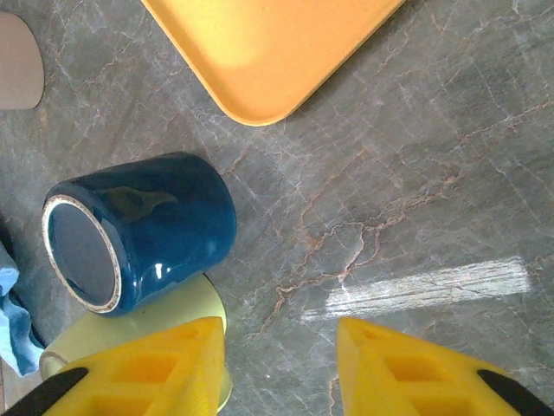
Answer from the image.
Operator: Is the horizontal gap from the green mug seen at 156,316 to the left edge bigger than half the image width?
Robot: no
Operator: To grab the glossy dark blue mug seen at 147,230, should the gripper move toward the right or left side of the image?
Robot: left
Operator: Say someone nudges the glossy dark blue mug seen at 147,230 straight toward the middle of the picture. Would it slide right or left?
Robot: right
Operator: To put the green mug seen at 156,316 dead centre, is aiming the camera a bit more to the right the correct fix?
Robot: no
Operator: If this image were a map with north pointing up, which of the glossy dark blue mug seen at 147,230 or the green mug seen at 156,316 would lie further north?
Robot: the glossy dark blue mug
